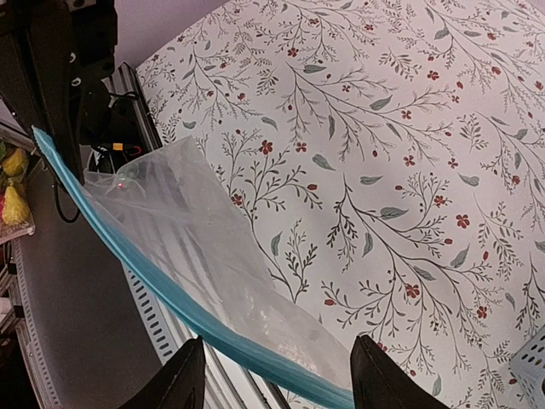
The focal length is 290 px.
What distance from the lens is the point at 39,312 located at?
439mm

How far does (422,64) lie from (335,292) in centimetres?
32.2

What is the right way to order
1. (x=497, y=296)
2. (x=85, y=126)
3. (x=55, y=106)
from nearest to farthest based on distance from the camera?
(x=55, y=106) → (x=497, y=296) → (x=85, y=126)

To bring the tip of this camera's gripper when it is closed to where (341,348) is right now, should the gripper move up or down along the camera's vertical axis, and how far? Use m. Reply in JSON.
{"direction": "down", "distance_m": 0.104}

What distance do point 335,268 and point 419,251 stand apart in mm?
95

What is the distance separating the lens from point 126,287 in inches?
15.04

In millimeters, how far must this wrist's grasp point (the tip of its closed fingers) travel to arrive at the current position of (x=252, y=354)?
9

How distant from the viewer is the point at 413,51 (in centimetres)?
34.2

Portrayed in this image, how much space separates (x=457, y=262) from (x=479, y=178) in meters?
0.102

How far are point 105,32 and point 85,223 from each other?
1.358 ft

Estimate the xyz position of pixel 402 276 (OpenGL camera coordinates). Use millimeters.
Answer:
(137, -78, -282)

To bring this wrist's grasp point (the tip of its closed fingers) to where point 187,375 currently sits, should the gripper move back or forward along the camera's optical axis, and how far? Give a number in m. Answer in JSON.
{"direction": "back", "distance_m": 0.019}

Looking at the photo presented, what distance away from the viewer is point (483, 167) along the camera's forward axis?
280 mm

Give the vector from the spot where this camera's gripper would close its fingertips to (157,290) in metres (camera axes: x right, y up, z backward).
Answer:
(-0.044, 0.020, -0.004)

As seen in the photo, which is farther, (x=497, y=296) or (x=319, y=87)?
(x=319, y=87)

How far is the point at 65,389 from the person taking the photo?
0.377 m

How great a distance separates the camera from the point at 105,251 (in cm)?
41.2

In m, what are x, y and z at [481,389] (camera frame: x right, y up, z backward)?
(0.231, -0.208, -0.218)

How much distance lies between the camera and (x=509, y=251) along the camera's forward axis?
9.77 inches

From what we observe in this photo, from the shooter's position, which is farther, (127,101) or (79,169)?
(127,101)

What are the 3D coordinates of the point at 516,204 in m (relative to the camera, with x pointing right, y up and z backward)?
(0.283, -0.002, -0.257)

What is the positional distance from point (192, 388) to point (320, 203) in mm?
271

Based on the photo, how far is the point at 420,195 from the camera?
29.8 cm

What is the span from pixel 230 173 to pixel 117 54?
16.28 inches

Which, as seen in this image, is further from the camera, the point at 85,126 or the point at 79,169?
the point at 85,126

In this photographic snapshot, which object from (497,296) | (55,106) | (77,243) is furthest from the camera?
(77,243)

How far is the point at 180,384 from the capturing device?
2.65 inches
